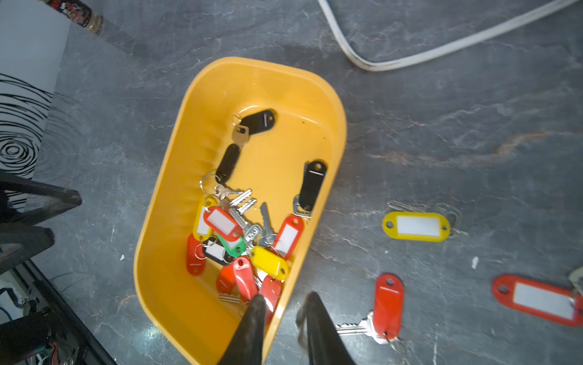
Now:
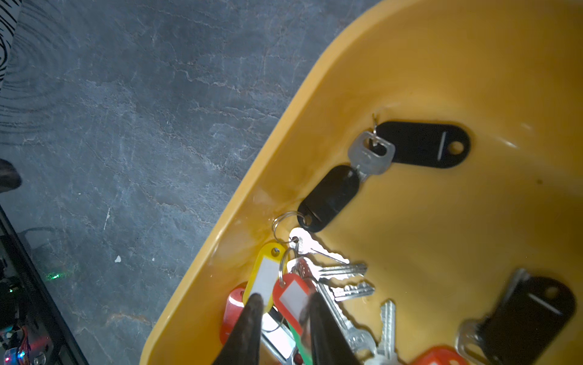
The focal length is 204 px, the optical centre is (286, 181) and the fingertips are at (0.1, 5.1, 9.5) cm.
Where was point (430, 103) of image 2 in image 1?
[259, 103]
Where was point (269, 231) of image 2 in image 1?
[202, 191]
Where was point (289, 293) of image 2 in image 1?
[214, 217]
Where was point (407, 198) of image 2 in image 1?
[260, 149]
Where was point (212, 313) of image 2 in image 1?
[179, 250]
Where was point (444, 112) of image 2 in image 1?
[264, 105]
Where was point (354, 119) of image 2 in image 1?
[228, 120]
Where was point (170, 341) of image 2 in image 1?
[148, 255]
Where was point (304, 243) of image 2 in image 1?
[222, 192]
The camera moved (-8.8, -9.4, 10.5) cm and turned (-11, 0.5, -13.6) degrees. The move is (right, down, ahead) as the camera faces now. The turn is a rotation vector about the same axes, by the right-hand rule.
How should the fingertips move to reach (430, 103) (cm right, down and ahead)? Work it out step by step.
Same point in image 1: (259, 103)
Lens distortion: small
With the camera's turn undone = (259, 103) rotated by (11, -0.5, 13.6) degrees = (280, 49)
Shift in x = 280 - 430 = -150 px
Pixels from centre = 280 - 286 = -6 px
Depth = (focal length * move right - pixels from centre * move ahead) / shift = (204 * (-8.8) - (-6) * 10.5) / (-150) = (-1795.2 - (-63)) / (-150) = -1732.2 / (-150) = 11.5 cm
Right of the camera ~ 8.1 cm
Down from the camera ~ -4.1 cm
Offset = (right, down, depth) - fingertips = (8.1, -4.1, 11.5) - (0.1, 5.1, 9.5) = (8.0, -9.2, 2.0) cm
Between the fingers? no
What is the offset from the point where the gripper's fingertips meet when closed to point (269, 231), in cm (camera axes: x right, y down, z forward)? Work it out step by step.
Same point in image 1: (202, 191)
Lens distortion: small
With the camera's turn undone = (202, 191) rotated by (11, -0.5, 13.6) degrees = (203, 131)
Shift in y = 131 - 231 = -100 px
Pixels from centre = 131 - 181 = -50 px
Depth = (focal length * move down - pixels from centre * move ahead) / shift = (204 * (-9.4) - (-50) * 10.5) / (-100) = (-1917.6 - (-525)) / (-100) = -1392.6 / (-100) = 13.9 cm
Right of the camera ~ -1.1 cm
Down from the camera ~ 3.2 cm
Offset = (right, down, depth) - fingertips = (-1.1, 3.2, 13.9) - (0.1, 5.1, 9.5) = (-1.2, -1.9, 4.4) cm
Between the fingers? no
